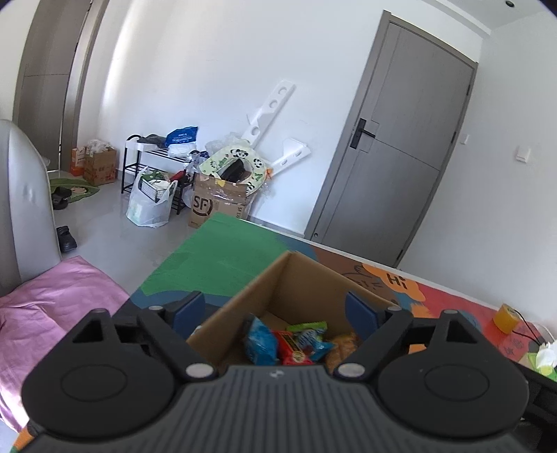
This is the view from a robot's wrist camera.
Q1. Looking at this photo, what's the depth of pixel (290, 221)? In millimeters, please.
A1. About 2031 millimeters

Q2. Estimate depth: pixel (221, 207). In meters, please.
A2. About 1.717 meters

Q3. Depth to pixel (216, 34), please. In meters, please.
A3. About 1.502 meters

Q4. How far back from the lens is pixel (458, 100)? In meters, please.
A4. About 1.425 meters

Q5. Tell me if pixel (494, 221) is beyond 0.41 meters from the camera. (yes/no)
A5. Yes

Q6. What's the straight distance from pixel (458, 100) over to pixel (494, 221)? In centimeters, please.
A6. About 107.2 centimeters

